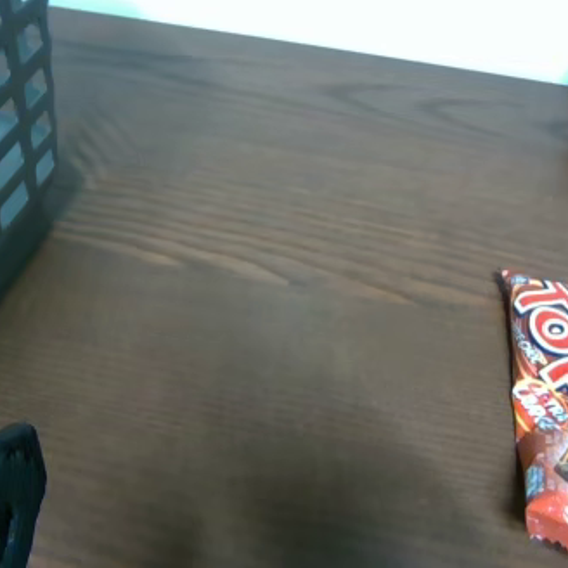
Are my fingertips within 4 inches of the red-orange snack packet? No.
